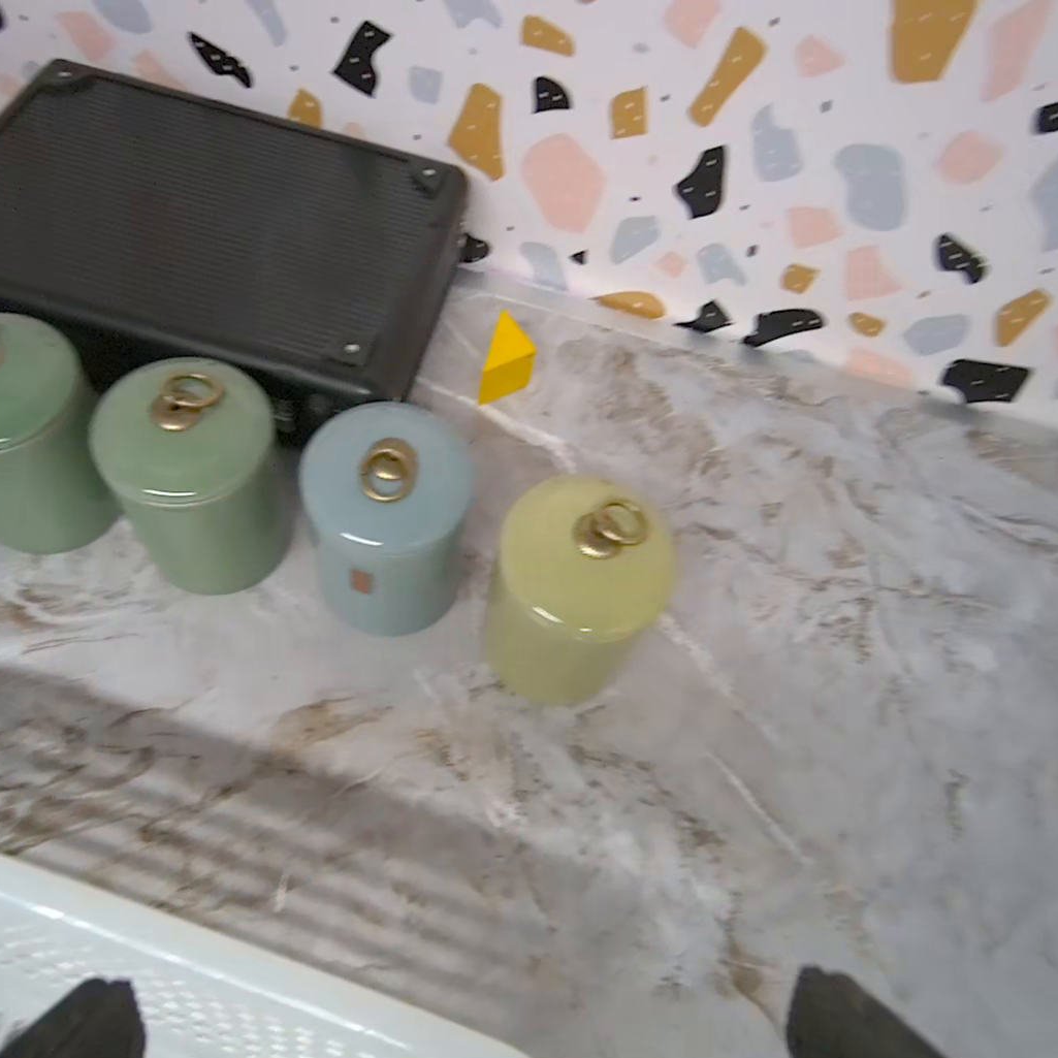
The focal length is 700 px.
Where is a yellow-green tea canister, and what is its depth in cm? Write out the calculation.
Pixel: (582, 582)
Opposite edges: (493, 576), (664, 608)
Apparent span = √((664 - 493)² + (608 - 576)²) = 174 px
Physical span ≈ 7.4 cm
Depth = focal length · physical span / apparent span = 700 · 7.4 / 174 = 29.8 cm
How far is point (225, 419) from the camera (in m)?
0.314
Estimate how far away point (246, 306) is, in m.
0.386
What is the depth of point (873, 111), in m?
0.400
